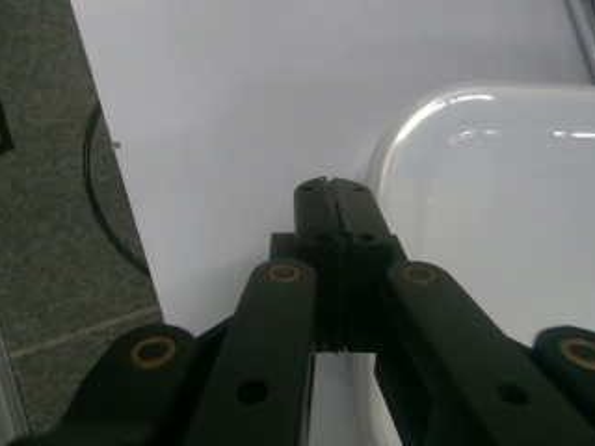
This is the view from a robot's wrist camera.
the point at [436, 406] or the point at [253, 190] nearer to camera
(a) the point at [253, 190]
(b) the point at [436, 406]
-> (b) the point at [436, 406]
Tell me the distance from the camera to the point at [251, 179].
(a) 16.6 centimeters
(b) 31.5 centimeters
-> (a) 16.6 centimeters
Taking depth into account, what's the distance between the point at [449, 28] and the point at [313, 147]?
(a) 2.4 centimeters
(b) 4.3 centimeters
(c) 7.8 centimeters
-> (c) 7.8 centimeters
